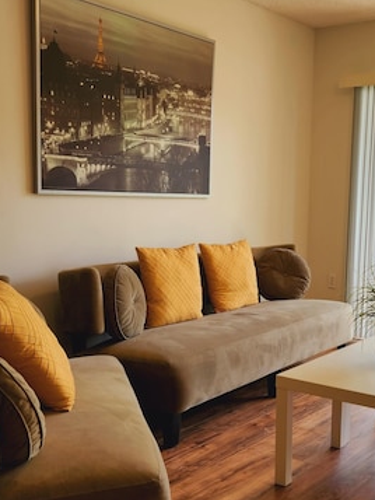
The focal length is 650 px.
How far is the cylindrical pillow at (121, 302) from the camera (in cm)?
313.3
